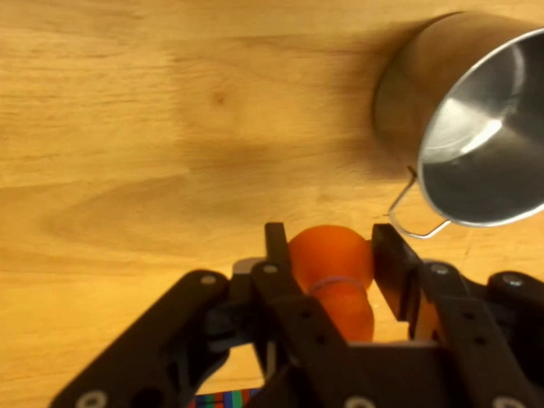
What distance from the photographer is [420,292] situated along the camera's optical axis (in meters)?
0.122

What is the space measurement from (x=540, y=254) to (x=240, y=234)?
23.7 cm

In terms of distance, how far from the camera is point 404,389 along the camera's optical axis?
0.084m

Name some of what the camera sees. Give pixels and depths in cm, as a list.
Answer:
- orange rubber duck (331, 258): 15.3 cm
- pot (416, 90): 19.2 cm

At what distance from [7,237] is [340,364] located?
0.250 metres

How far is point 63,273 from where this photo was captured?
27.4 cm

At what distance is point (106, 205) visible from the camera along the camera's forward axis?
25.2 centimetres

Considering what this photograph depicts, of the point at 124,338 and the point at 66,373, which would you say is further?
the point at 66,373

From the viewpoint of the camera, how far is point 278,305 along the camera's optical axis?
0.101 meters

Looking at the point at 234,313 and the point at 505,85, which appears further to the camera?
the point at 505,85

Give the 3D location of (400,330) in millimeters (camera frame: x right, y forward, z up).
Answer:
(108, 356, -107)

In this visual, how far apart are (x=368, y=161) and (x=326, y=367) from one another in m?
0.202

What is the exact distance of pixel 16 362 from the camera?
12.21 inches

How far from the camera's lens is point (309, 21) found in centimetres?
21.5

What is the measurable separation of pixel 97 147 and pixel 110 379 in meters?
0.178

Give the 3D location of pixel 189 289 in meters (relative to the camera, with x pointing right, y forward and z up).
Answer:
(-0.023, 0.113, -0.023)

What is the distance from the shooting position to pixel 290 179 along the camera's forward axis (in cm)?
26.3

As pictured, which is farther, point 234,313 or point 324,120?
point 324,120
